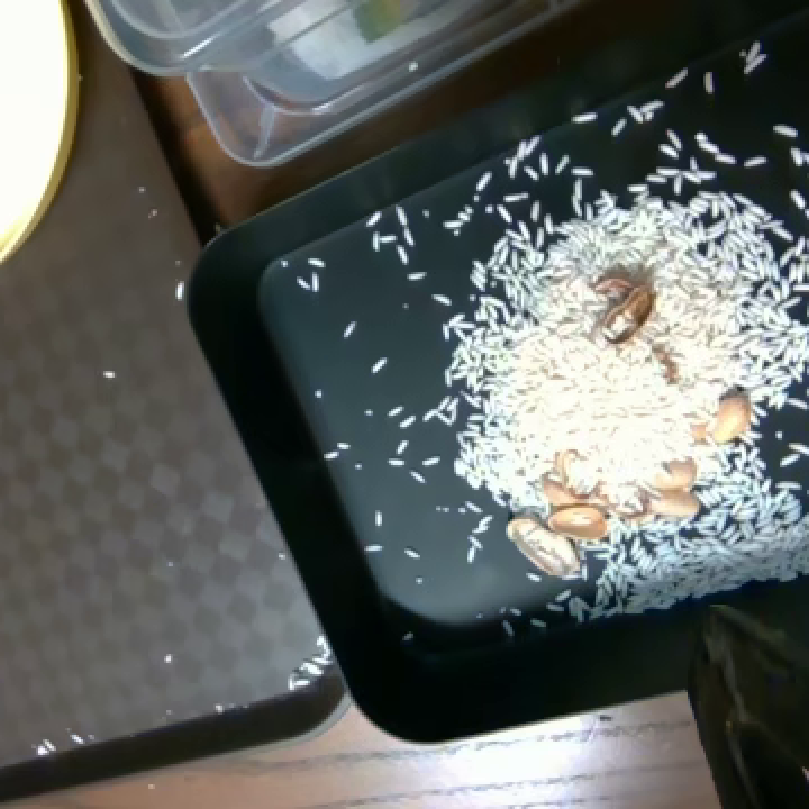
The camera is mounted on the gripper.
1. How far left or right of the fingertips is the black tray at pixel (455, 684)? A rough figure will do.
right: 49 millimeters
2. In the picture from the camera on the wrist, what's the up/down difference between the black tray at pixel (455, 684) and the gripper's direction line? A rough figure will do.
down: 139 millimeters
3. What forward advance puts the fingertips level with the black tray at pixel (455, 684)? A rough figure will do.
133 millimeters
